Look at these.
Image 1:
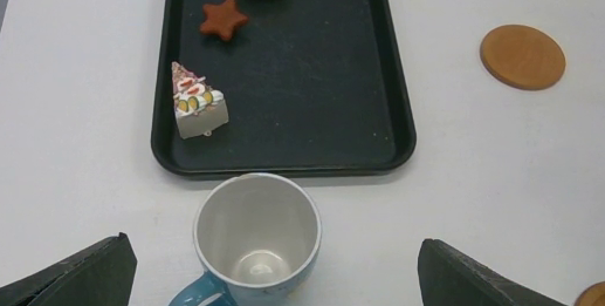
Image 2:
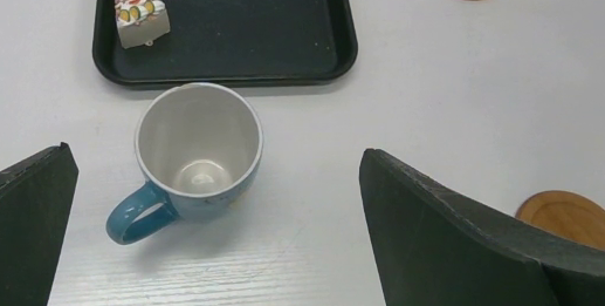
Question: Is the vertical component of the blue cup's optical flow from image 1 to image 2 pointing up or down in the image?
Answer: up

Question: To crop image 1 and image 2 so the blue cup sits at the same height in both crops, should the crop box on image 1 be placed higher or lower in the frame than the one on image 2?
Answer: lower

